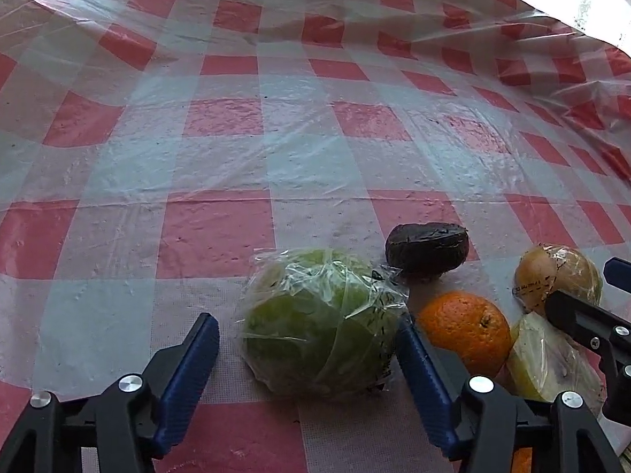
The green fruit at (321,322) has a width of 5 cm.
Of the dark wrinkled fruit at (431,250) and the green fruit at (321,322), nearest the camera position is the green fruit.
